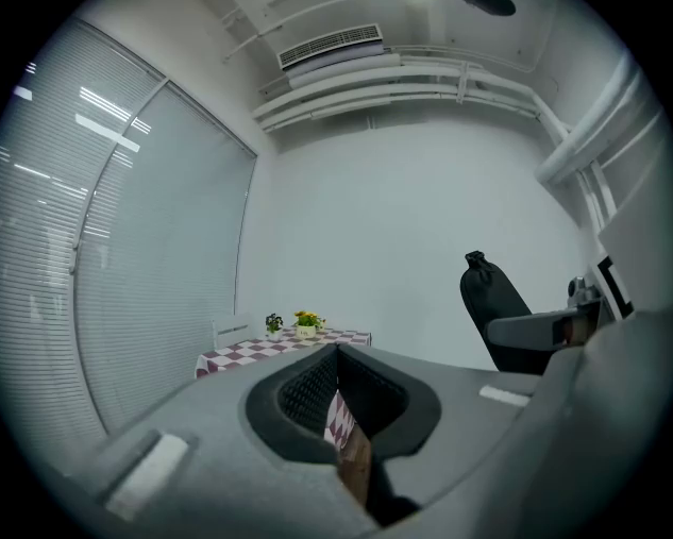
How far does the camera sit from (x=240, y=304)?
47.51 inches

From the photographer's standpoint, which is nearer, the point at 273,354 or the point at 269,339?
the point at 273,354

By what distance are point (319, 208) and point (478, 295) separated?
1.35 metres

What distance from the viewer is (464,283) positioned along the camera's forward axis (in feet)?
0.56

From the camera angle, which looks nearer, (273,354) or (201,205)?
(273,354)

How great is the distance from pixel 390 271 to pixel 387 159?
0.99 metres

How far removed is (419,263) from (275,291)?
1185mm

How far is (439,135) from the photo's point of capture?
1097mm

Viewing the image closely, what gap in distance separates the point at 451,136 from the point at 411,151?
479mm

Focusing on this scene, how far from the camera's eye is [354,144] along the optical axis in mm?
1333

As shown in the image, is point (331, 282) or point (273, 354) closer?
point (273, 354)

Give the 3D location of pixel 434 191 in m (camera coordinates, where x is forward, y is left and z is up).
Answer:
(1.073, -0.768, 0.610)

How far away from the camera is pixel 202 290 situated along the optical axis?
91.6cm

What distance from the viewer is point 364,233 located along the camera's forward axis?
1198 millimetres

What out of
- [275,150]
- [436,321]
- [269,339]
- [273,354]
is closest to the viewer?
[273,354]

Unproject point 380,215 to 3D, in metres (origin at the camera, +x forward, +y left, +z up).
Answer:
(1.178, -0.336, 0.419)

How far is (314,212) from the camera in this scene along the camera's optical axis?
4.434 feet

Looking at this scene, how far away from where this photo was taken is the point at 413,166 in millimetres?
1145

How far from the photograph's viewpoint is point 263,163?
139.2cm

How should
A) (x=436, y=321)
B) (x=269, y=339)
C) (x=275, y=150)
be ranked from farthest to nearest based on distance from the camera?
(x=275, y=150), (x=436, y=321), (x=269, y=339)

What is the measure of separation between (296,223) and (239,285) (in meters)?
0.72

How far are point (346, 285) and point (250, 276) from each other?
2.756 feet

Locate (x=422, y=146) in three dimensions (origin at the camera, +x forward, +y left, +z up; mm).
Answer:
(1137, -780, 1120)
